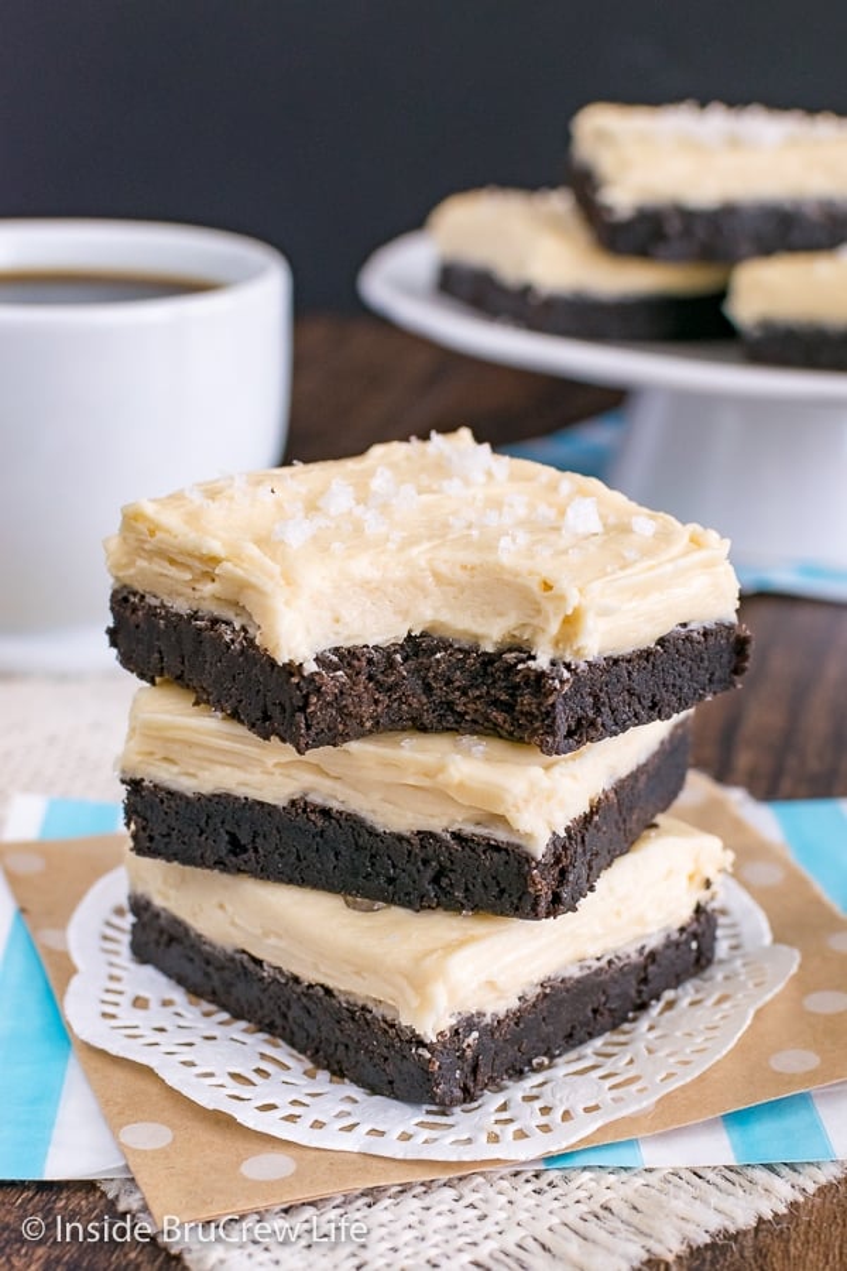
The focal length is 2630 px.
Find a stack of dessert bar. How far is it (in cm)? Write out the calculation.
Pixel: (418, 757)
Opposite edges: (333, 463), (514, 1073)
Apparent size = √((514 - 333)² + (1073 - 463)²) = 636 px
Real size ≈ 8.6 cm
Depth = focal length × real size / apparent size = 2630 × 8.6 / 636 = 35.6 cm
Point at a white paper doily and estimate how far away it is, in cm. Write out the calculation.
Pixel: (387, 1123)
Opposite edges: (76, 1033), (720, 1055)
Apparent size = √((720 - 76)² + (1055 - 1033)²) = 644 px
Real size ≈ 8.8 cm
Depth = focal length × real size / apparent size = 2630 × 8.8 / 644 = 35.9 cm
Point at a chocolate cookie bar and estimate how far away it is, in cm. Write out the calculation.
Pixel: (424, 599)
Opposite edges: (113, 576), (734, 616)
Apparent size = √((734 - 113)² + (616 - 576)²) = 622 px
Real size ≈ 8.3 cm
Depth = focal length × real size / apparent size = 2630 × 8.3 / 622 = 35.1 cm
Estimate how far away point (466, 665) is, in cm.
35.1
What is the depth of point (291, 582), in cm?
34.3
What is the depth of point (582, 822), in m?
0.354
